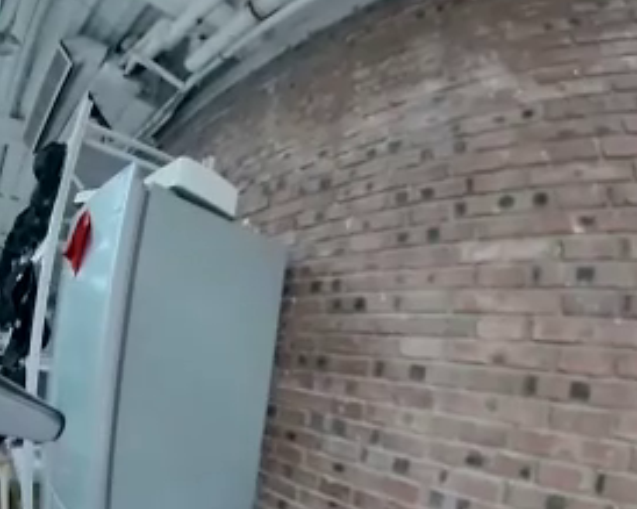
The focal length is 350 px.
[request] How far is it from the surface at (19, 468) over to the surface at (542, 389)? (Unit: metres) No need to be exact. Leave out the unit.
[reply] 1.61
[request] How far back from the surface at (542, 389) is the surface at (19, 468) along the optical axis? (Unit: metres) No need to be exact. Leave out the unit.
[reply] 0.12
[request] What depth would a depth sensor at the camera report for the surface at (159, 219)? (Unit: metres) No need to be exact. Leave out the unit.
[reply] 0.78
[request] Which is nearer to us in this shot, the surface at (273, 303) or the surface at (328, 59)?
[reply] surface at (273, 303)
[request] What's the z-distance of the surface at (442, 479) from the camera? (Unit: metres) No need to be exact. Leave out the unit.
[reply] 0.70
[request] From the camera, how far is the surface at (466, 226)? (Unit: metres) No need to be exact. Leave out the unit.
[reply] 0.90
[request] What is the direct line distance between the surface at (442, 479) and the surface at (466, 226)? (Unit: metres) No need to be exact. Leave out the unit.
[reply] 0.61
